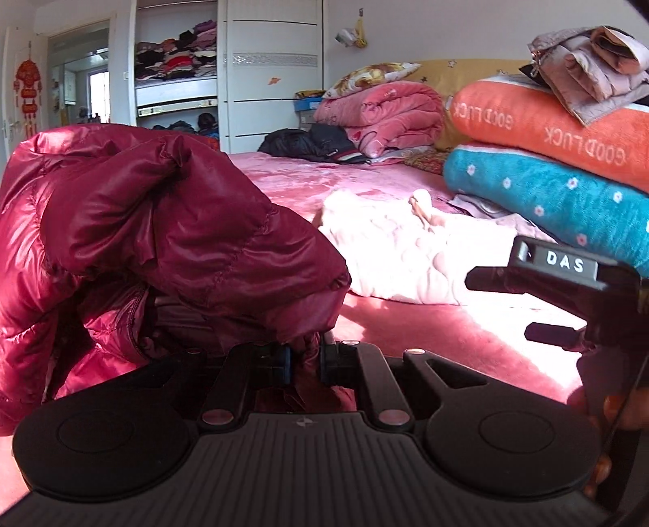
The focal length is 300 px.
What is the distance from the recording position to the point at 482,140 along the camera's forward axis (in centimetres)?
58.0

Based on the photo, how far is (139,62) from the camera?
1730 millimetres

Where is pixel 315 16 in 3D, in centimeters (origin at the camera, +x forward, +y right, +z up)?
(193.3, 5.9, 199.5)

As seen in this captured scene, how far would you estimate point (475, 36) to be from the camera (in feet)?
3.013

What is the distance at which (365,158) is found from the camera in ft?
3.545

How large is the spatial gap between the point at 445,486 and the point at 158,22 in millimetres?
2986

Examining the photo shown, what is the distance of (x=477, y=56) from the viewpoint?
954 mm

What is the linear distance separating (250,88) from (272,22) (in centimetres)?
61.0

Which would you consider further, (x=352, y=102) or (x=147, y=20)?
(x=147, y=20)

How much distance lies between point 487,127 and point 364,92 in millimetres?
614

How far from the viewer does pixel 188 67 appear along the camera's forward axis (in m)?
1.904

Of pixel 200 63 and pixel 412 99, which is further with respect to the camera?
pixel 200 63

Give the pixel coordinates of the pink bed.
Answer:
(466,337)

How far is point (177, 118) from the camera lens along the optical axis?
2.205m

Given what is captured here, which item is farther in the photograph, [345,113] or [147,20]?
[147,20]

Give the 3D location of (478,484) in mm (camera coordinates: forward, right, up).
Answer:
(37, 31, -42)

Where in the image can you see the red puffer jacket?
(162,243)

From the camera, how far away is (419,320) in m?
0.260

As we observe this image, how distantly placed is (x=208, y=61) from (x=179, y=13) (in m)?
0.652
